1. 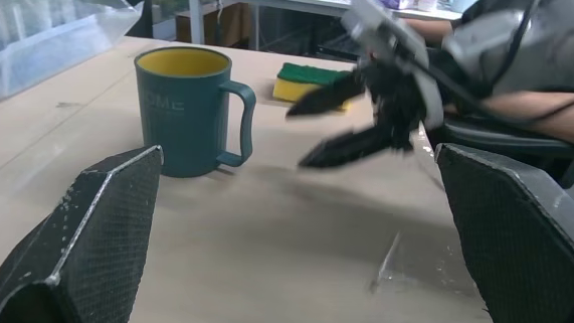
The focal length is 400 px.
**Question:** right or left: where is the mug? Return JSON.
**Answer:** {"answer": "left"}

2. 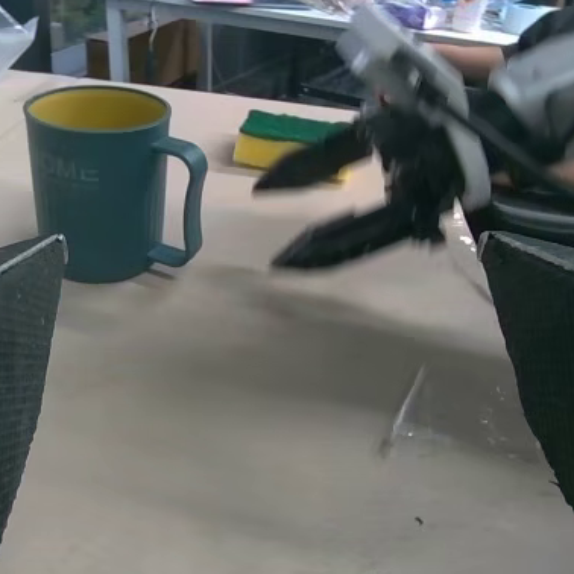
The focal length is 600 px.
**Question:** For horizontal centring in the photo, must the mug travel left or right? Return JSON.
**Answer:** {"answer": "right"}

